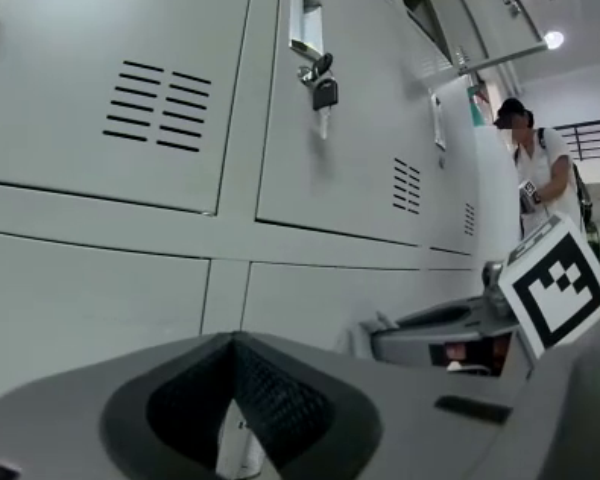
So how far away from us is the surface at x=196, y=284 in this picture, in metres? ~0.14 m
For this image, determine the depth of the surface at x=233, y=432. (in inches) ~7 in
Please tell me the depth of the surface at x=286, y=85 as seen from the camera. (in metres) ~0.18 m
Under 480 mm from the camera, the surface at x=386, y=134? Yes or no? yes
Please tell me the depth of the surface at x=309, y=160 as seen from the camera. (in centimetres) ~19 cm
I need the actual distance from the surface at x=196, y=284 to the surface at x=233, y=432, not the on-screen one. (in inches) ~6 in
